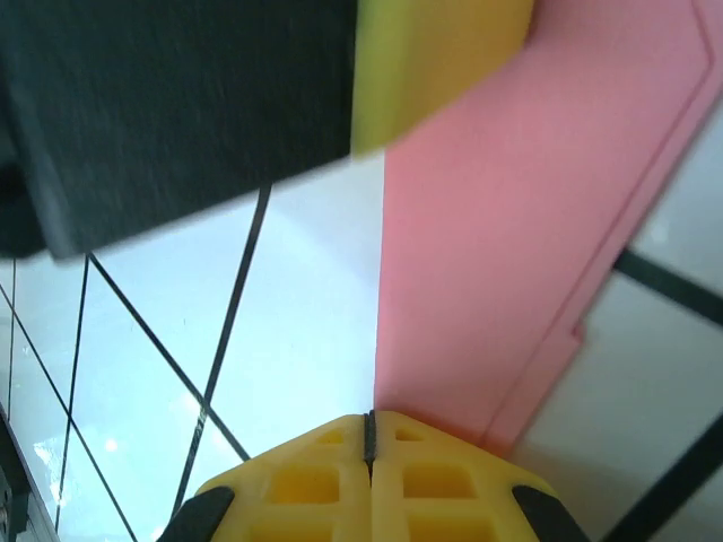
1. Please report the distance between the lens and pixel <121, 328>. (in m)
About 0.179 meters.
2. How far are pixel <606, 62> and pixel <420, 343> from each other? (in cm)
About 5.5 centimeters.
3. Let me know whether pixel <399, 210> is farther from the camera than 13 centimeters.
No.
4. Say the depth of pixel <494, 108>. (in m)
About 0.073 meters.
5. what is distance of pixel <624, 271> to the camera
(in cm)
About 6.4 centimeters.
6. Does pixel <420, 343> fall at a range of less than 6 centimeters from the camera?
No.
